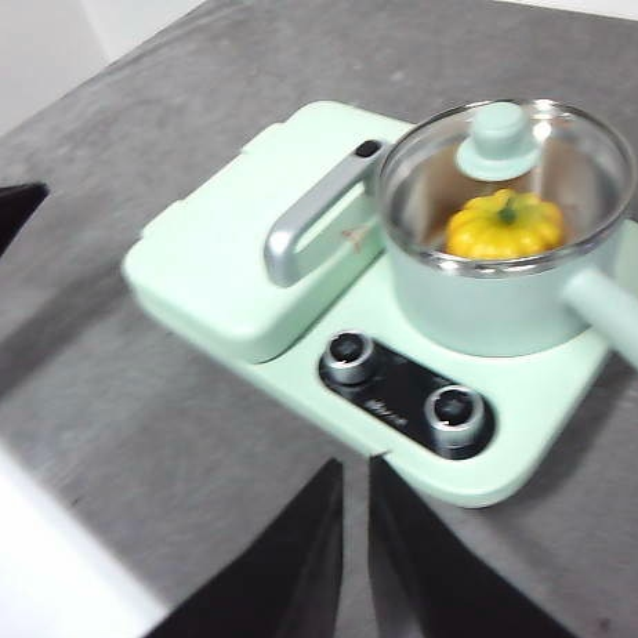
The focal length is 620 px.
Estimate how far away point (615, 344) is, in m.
0.350
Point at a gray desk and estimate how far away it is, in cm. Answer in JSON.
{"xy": [109, 318], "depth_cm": 58.2}
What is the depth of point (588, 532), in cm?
38.7
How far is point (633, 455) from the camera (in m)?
0.412
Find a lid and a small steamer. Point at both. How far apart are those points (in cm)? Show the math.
Lid: pixel (508, 153), depth ≈ 37.3 cm
Small steamer: pixel (508, 296), depth ≈ 36.6 cm
Offset in the image plane ≈ 8.5 cm
Depth offset = 37.3 - 36.6 = 0.7 cm
Total distance = √(offset in the image plane² + depth offset²) = √(8.5² + 0.7²) = 8.5 cm
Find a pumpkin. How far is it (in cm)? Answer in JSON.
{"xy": [504, 225], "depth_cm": 41.3}
